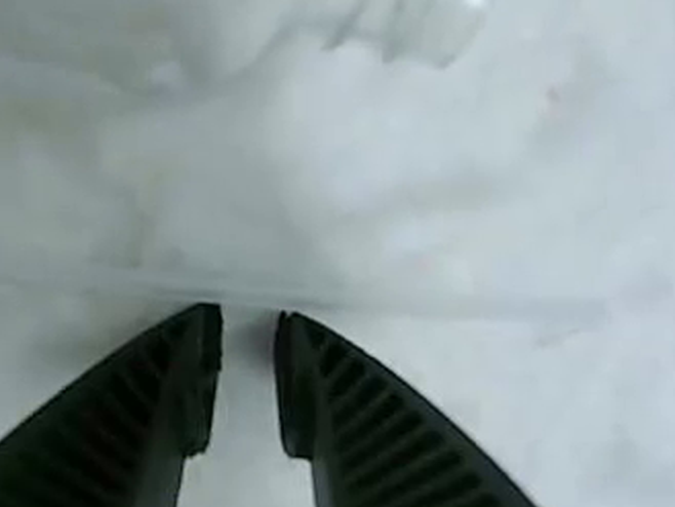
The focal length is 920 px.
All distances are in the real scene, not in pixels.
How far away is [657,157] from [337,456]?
76 mm

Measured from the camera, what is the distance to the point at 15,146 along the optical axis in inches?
5.09

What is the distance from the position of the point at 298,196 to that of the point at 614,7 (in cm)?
5.4

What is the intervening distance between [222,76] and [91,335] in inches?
1.72

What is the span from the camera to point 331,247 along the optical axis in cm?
14.3

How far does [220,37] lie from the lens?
5.04 inches

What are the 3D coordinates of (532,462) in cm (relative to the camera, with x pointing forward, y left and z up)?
(16.1, -3.3, -3.6)

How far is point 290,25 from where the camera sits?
0.130 meters

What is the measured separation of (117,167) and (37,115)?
0.52 inches

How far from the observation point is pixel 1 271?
133 millimetres

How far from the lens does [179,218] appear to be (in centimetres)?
13.8

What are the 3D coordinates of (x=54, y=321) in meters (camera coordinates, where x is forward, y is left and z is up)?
(0.137, 0.042, -0.010)

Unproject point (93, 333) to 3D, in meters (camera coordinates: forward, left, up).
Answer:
(0.139, 0.037, -0.012)

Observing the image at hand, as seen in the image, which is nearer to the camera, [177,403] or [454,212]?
[177,403]

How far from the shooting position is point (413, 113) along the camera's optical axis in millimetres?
139

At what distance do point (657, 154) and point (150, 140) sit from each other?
3.08 inches

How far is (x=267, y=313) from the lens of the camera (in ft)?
0.471

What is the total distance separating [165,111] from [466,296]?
0.056 m

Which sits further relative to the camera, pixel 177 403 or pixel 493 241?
pixel 493 241

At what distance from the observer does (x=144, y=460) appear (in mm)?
100
